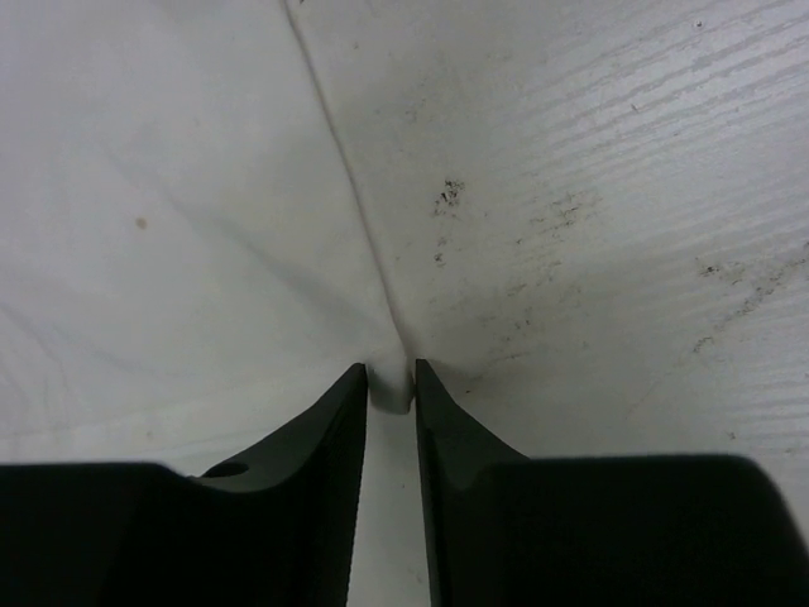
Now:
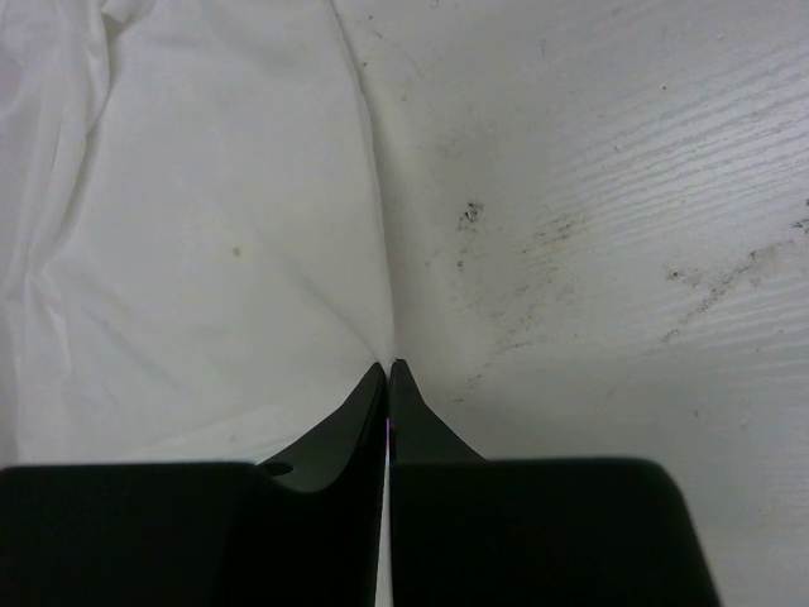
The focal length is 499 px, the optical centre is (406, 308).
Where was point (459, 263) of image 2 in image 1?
[437, 257]
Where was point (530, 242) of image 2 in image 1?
[525, 230]
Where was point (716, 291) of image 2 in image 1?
[761, 290]
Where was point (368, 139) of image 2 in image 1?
[313, 100]
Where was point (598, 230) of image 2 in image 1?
[612, 215]
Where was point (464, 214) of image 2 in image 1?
[441, 195]
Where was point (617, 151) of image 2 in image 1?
[636, 111]
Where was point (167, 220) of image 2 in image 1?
[72, 207]
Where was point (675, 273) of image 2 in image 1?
[710, 268]
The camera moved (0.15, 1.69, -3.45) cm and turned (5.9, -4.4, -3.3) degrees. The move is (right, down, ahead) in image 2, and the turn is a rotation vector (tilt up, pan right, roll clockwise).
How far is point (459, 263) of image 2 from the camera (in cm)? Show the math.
Same point in image 1: (437, 257)
Lens distortion: small
Corrected for the turn = (437, 257) rotated by (-5.9, 4.4, 3.3) degrees = (477, 311)
Parallax in y = 311 − 263 = 48 px
Pixels from centre = 311 − 308 = 3 px
Depth = (focal length × move down − pixels from centre × move ahead) / parallax = (499 × 1.69 − 3 × (-3.45)) / 48 = (843.31 − (-10.35)) / 48 = 853.66 / 48 = 17.8 cm
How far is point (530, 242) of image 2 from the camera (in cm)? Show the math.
Same point in image 1: (525, 230)
Lens distortion: small
Corrected for the turn = (525, 230) rotated by (-5.9, 4.4, 3.3) degrees = (568, 289)
Parallax in y = 289 − 242 = 47 px
Pixels from centre = 289 − 308 = -19 px
Depth = (focal length × move down − pixels from centre × move ahead) / parallax = (499 × 1.69 − (-19) × (-3.45)) / 47 = (843.31 − 65.55) / 47 = 777.76 / 47 = 16.5 cm
